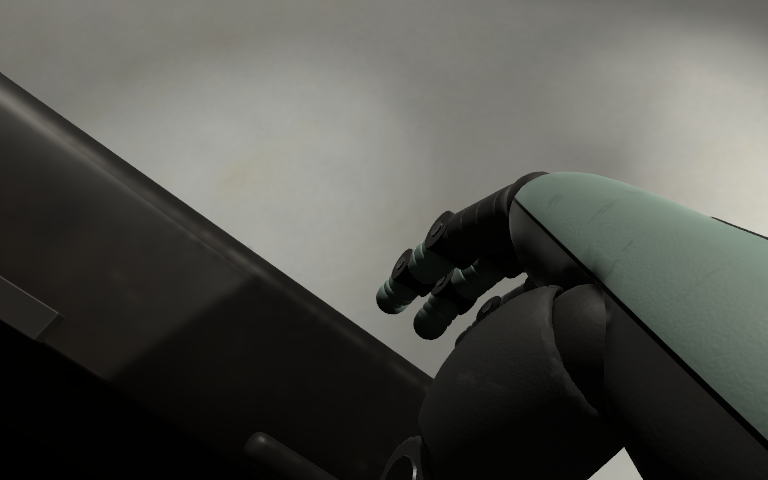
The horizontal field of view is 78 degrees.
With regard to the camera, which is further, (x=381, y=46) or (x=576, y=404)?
(x=381, y=46)

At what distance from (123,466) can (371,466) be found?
22.7 centimetres

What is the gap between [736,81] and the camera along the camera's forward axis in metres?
0.88

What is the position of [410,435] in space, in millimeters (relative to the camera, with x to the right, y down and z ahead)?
(8, 62, 149)

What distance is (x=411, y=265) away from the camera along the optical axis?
0.582 ft

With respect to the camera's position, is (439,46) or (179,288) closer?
(179,288)

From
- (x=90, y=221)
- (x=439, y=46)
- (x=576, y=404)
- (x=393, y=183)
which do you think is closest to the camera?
(x=576, y=404)

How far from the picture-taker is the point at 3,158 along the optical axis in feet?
0.41

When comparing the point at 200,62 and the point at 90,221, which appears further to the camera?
the point at 200,62

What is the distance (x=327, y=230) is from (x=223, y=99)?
0.39 m

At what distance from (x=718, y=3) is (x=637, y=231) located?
1.17 meters

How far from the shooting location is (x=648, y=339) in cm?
6.0

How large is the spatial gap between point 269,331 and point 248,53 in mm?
1028

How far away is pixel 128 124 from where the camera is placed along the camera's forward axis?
100.3 cm

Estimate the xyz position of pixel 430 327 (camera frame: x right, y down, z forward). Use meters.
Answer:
(0.019, 0.036, 0.193)

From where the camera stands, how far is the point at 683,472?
0.169ft

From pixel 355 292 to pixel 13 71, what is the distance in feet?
3.22

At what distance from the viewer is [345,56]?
1001mm

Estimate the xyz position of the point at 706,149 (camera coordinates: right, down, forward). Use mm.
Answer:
(569, -160, 835)

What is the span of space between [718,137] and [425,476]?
982 millimetres

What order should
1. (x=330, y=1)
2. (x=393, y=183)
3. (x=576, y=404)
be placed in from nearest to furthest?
(x=576, y=404) < (x=393, y=183) < (x=330, y=1)

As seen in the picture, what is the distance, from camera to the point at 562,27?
96.3 cm

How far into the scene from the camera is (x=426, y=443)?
8.5 centimetres
